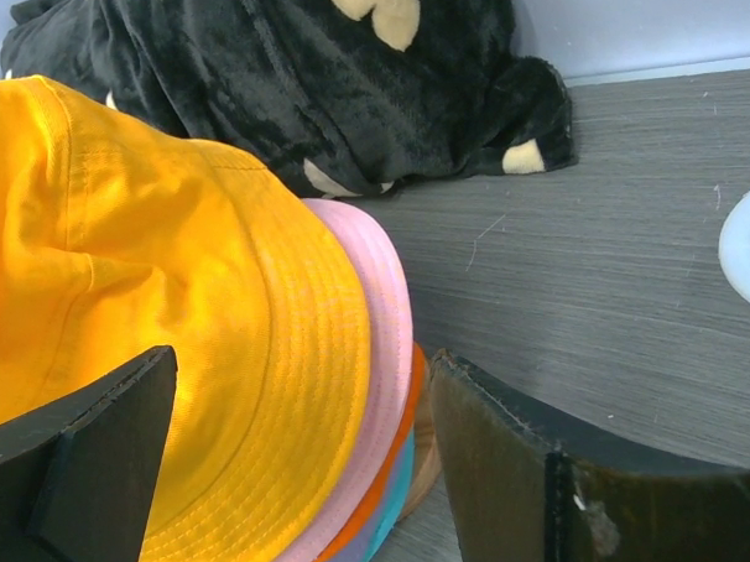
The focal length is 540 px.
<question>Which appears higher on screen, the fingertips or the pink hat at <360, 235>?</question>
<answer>the pink hat at <360, 235></answer>
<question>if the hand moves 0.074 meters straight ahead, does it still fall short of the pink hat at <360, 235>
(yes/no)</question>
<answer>yes</answer>
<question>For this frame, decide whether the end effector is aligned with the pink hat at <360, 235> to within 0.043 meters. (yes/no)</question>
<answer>no</answer>
